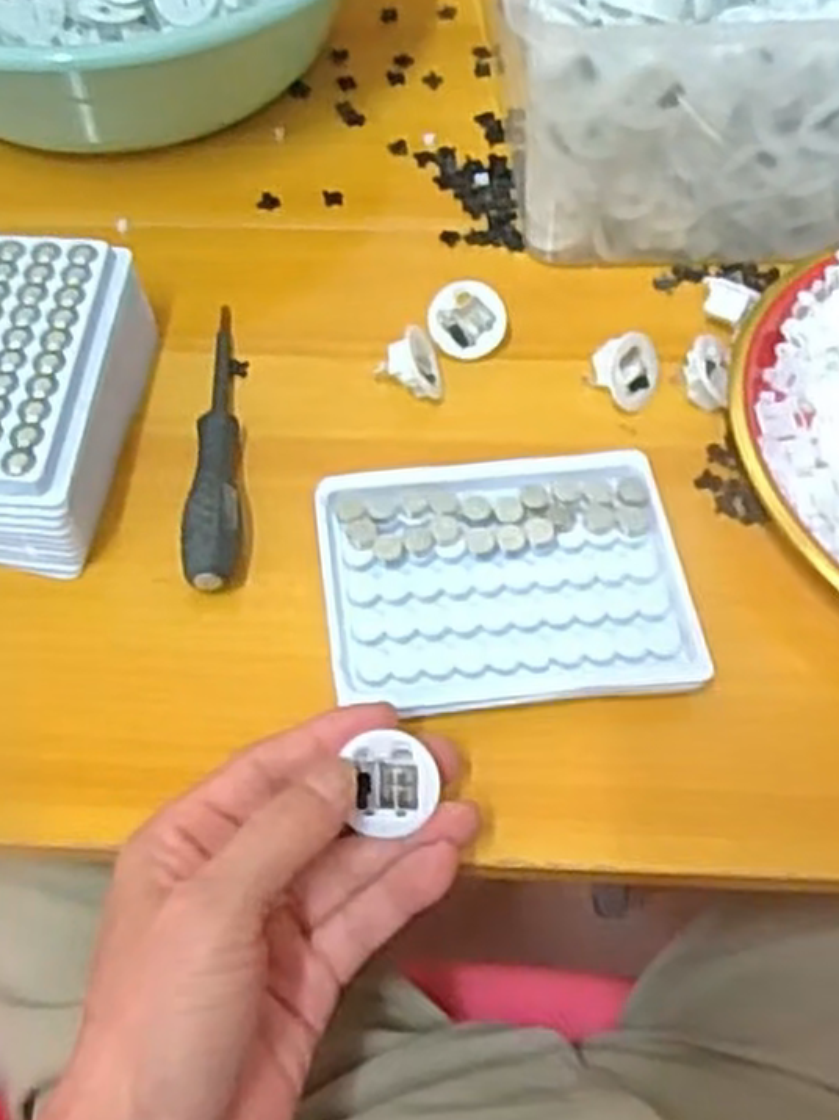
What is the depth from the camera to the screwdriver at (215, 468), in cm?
48.6
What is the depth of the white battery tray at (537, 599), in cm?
44.7
